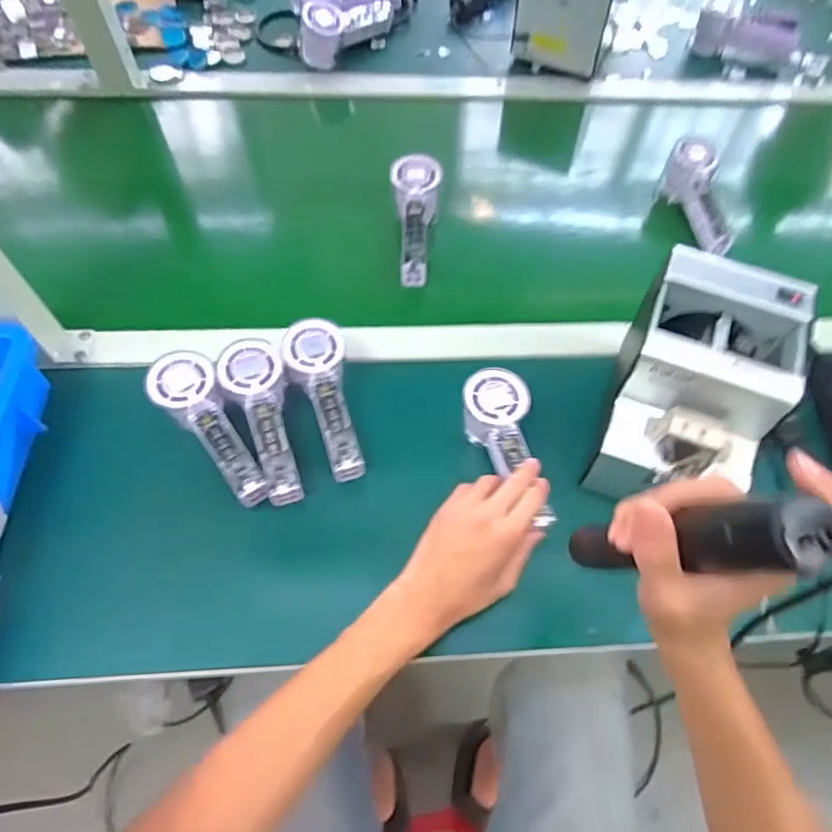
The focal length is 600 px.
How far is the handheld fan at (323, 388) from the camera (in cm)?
54.8
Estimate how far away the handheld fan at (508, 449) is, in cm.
53.6
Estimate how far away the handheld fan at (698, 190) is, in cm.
71.8
